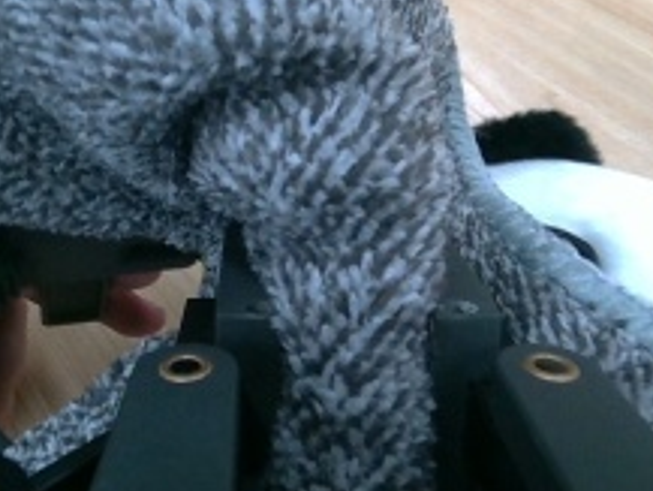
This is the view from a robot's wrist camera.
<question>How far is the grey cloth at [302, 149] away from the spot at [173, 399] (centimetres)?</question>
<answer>around 3.1 centimetres</answer>
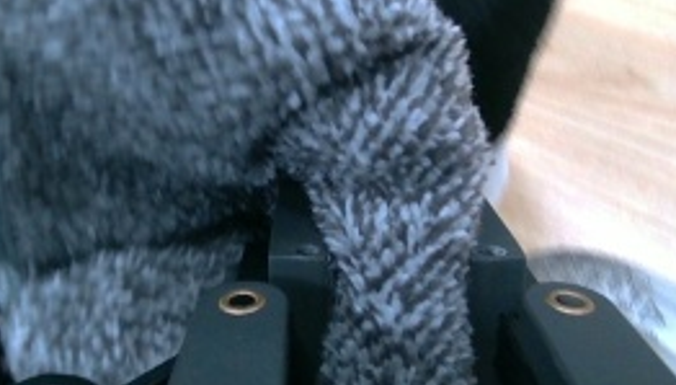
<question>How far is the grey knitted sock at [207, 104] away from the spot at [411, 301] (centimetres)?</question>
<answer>around 4.0 centimetres</answer>
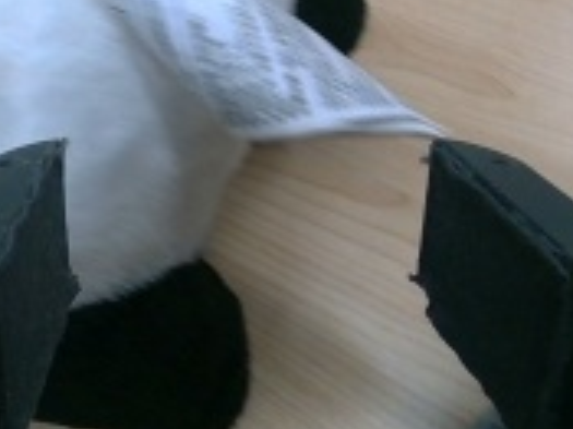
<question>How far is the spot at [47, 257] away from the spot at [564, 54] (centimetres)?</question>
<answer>around 22.8 centimetres</answer>
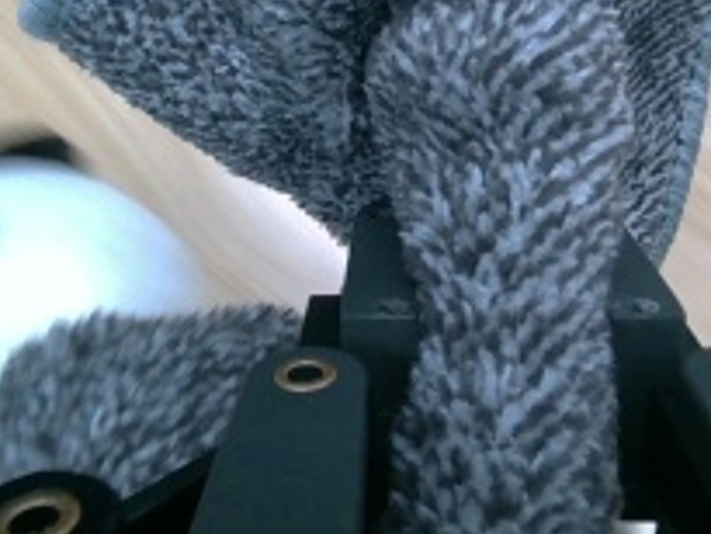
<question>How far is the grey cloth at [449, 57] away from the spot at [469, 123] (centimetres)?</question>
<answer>around 0.8 centimetres</answer>
